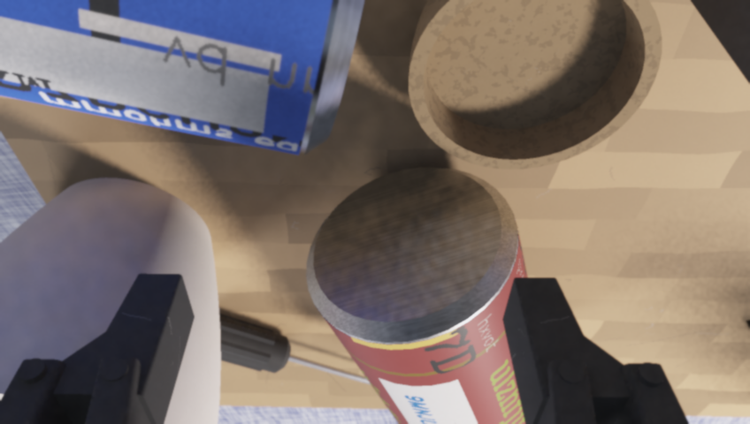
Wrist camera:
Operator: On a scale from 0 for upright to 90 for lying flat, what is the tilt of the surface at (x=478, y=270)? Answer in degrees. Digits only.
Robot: 0
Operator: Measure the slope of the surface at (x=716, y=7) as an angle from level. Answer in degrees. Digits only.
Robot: 90
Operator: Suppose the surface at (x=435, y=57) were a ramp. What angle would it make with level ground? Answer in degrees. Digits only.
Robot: 0
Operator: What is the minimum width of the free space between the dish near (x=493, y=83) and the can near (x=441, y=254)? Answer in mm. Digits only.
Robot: 7
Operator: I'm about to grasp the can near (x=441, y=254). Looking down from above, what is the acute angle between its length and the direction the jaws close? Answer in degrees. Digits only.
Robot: 71
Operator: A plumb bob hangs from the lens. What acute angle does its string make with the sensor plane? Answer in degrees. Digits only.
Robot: 42
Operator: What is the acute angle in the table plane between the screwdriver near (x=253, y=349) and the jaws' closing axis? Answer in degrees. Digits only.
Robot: 30
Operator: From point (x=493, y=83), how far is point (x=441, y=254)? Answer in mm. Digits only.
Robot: 51
